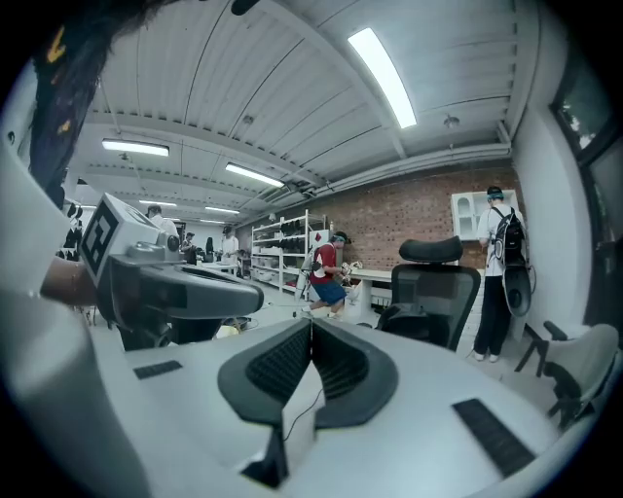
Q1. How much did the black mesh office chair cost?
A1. I can't tell the chair's price from the photo.

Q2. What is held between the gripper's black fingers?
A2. Nothing that can be seen.

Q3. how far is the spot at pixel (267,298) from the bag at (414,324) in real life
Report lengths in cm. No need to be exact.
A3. 307

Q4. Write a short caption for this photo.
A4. A wide fisheye view from a gripper shows people in a bright workshop with a brick wall, shelves and office chairs.

